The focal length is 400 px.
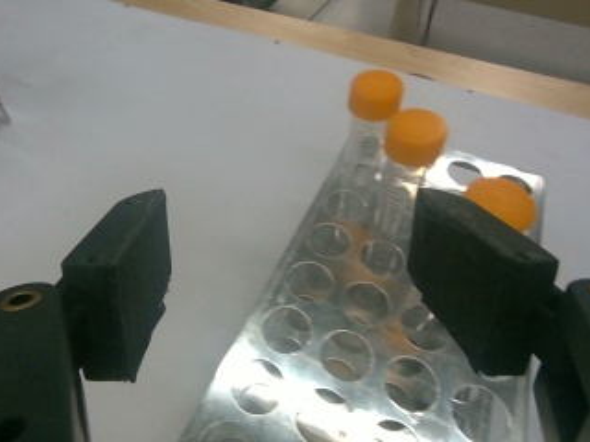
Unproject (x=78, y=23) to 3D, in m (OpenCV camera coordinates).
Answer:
(-0.244, -0.224, 0.429)

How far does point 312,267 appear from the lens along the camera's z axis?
0.168 m

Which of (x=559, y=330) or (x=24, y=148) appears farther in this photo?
(x=24, y=148)

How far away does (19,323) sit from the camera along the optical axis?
0.059 m

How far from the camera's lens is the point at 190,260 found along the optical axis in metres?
0.249

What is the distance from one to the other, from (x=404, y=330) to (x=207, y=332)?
114 mm

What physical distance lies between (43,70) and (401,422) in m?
0.423

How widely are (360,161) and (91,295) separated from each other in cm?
16.3

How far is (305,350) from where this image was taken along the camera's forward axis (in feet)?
0.478

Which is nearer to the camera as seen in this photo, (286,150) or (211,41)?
(286,150)

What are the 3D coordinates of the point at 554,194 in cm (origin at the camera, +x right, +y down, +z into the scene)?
(18.9, -2.0, 31.0)

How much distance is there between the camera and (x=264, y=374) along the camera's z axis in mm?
139

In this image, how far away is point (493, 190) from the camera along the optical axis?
0.403 feet

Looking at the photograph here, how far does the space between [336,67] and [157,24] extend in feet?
0.688

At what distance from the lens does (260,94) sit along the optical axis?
36.4 centimetres

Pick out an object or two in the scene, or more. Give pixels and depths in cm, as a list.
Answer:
- metal rack [332,360]: 14.5 cm

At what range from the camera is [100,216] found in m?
0.265

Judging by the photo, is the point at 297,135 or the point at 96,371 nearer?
the point at 96,371
